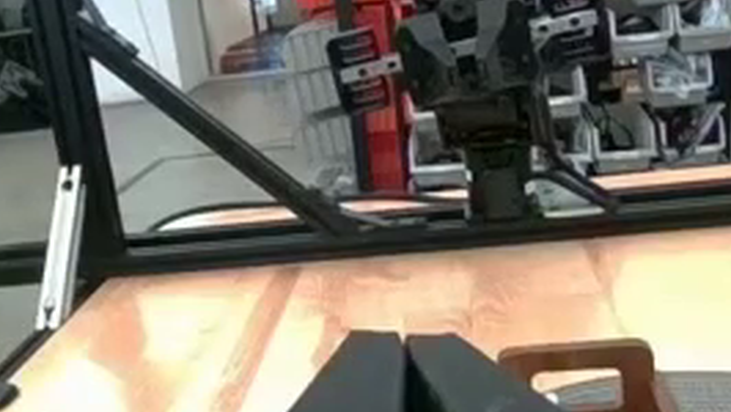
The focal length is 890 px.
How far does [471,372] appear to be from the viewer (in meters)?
0.092

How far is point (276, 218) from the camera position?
0.840m

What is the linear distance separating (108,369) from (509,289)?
290mm

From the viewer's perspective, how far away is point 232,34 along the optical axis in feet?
15.424

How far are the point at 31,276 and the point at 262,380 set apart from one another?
0.337 meters

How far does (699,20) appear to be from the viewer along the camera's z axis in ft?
6.934

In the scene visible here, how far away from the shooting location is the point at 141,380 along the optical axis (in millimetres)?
592

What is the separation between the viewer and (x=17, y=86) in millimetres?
771

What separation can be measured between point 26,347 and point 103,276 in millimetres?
131

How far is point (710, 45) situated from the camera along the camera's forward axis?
81.77 inches

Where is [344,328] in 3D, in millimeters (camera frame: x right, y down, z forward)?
(-16, 85, 634)

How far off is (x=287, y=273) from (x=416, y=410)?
26.52 inches

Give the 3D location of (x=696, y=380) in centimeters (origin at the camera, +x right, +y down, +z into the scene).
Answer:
(18.1, 9.6, 50.8)

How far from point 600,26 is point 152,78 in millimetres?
364

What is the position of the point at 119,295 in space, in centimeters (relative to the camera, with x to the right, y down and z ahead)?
(-20.8, 7.5, 75.3)

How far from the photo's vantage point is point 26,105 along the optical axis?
2.555 feet

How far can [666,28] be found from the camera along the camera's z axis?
82.08 inches
